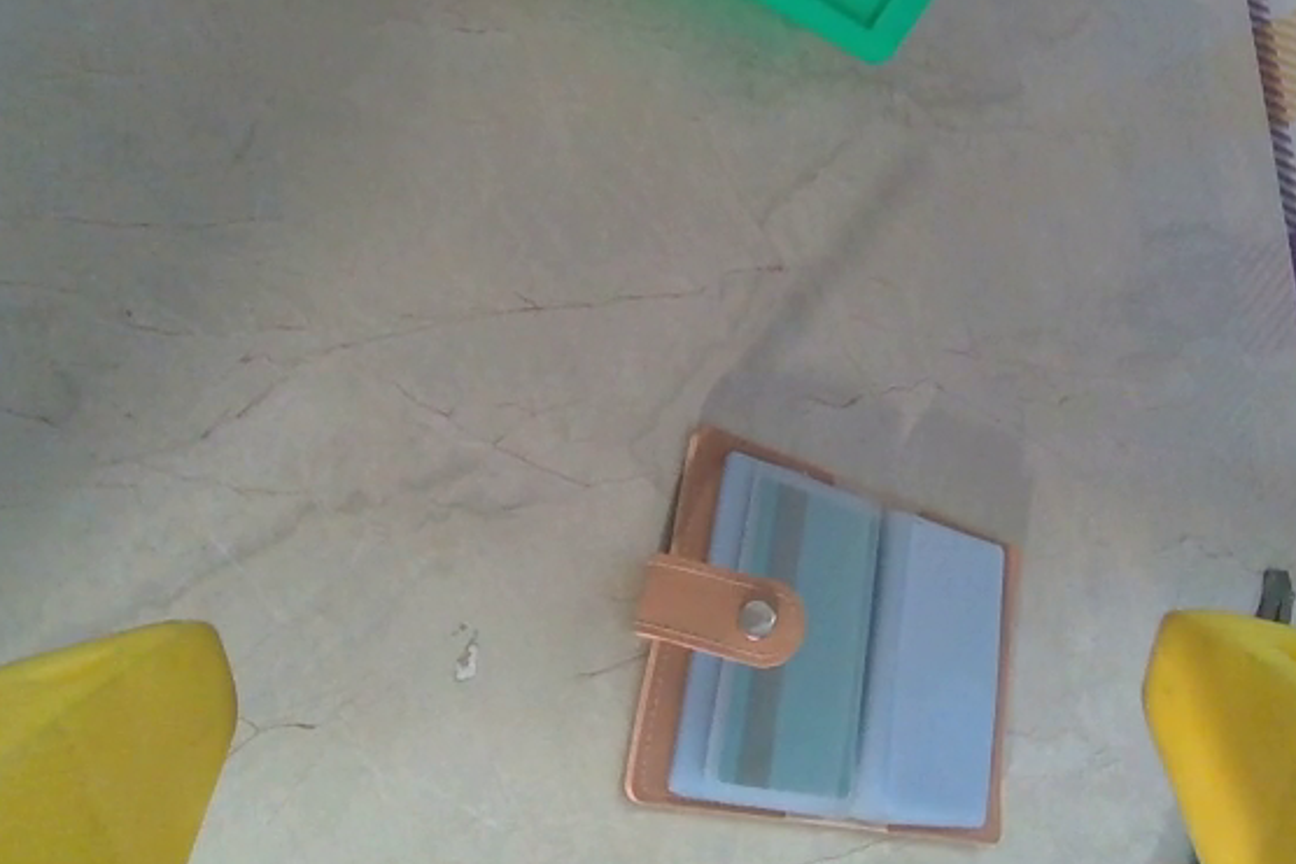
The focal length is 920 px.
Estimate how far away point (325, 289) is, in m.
0.219
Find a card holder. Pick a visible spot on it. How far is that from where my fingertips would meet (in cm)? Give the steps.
Where the fingertips would meet: pixel (686, 665), depth ≈ 9.3 cm
Card holder: pixel (856, 713), depth ≈ 28.2 cm
Forward = object depth - fingertip depth = 28.2 - 9.3 = 18.9 cm
Right of the fingertips ≈ 5.4 cm
Down from the fingertips ≈ 8.7 cm
Distance = sqrt(forward^2 + right^2 + down^2) = sqrt(18.9^2 + 5.4^2 + 8.7^2) = 21.5 cm
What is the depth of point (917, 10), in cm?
31.3
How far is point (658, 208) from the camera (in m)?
0.286
